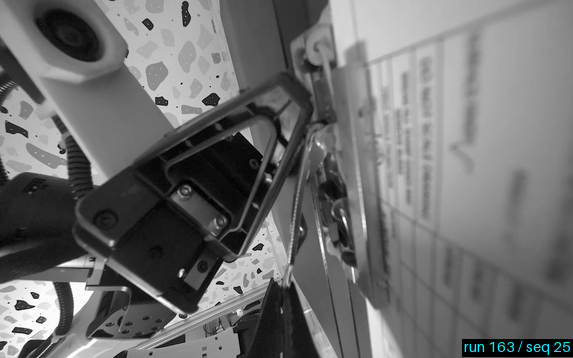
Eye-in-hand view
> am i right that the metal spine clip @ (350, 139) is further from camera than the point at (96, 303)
No
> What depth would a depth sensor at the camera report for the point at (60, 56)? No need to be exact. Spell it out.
Three inches
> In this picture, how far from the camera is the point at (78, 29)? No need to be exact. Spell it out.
Three inches
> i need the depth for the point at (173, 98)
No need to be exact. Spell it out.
Nineteen inches
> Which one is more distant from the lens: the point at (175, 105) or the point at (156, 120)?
The point at (175, 105)
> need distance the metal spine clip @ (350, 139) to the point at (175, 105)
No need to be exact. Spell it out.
Twenty-two inches
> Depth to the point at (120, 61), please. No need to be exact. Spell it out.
Four inches
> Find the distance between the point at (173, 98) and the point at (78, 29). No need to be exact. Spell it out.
Eighteen inches
